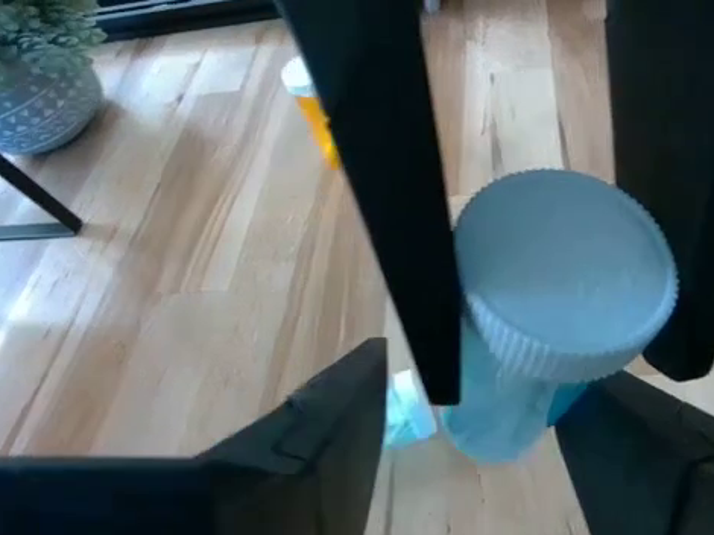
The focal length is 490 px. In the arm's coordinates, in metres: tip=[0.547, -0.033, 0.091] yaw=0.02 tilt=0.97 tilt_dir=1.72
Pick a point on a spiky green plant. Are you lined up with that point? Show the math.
Spiky green plant: pixel (5, 35)
Spot straight below the gripper: (506, 471)
Gap right in the picture ≈ -0.261 m
Gap up in the picture ≈ 0.231 m
Picture right, in the arm's axes = (cos(yaw), sin(yaw)) = (cos(0.02), sin(0.02)) = (1.000, 0.020)
Picture up, in the arm's axes = (-sin(yaw), cos(yaw)) = (-0.020, 1.000)
Move = gap right × picture right + gap up × picture up = -0.261 × (1.000, 0.020) + 0.231 × (-0.020, 1.000) = (-0.266, 0.226) m
Goal = tip + move = (0.547, -0.033) + (-0.266, 0.226) = (0.281, 0.193) m
Distance to move = √((-0.266)² + 0.226²) = 0.349 m
Lined up (within 0.02 m)? 0.349 ≥ 0.02, so no
